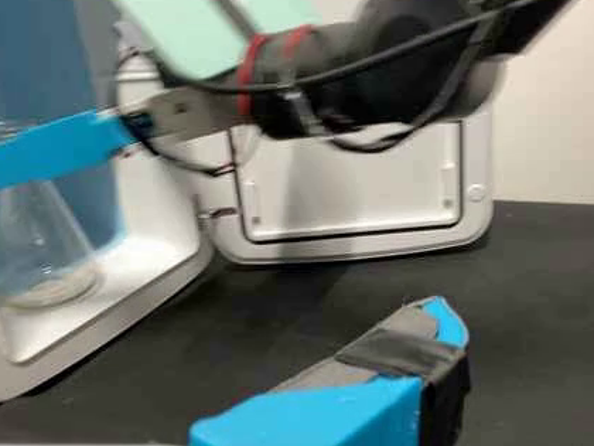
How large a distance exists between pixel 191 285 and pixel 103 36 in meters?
0.229

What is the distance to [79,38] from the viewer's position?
1.922 feet

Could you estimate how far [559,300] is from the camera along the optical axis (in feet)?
1.615

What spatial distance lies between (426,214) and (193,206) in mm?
221

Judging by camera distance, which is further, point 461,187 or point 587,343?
point 461,187

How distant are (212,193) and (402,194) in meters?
0.178

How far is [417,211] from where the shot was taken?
60.2 centimetres

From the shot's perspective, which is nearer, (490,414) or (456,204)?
(490,414)

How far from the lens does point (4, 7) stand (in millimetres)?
616

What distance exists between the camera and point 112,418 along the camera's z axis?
41.1 centimetres

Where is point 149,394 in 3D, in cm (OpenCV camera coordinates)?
(-10.0, 11.6, 43.3)

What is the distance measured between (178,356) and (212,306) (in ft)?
0.264

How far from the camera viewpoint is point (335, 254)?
0.605 metres

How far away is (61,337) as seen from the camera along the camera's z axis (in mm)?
466

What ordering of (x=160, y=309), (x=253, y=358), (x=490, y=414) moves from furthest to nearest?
1. (x=160, y=309)
2. (x=253, y=358)
3. (x=490, y=414)

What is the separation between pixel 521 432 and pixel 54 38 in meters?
0.513

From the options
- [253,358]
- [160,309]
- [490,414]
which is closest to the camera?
[490,414]

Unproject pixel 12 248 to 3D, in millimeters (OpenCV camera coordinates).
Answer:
(-215, 20, 502)

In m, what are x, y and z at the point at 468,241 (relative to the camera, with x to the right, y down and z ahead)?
(0.167, 0.018, 0.603)

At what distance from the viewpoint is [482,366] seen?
417mm

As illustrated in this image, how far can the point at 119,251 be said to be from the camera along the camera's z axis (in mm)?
621

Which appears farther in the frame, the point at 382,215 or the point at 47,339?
the point at 382,215

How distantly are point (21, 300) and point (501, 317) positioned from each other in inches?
14.50
